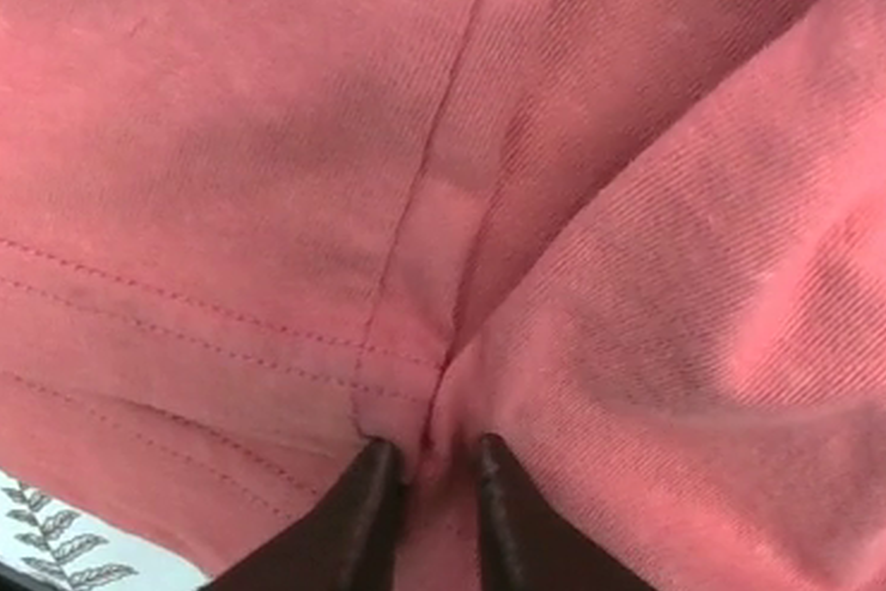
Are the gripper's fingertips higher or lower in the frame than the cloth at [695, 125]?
lower

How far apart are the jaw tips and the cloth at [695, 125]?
6.6 centimeters

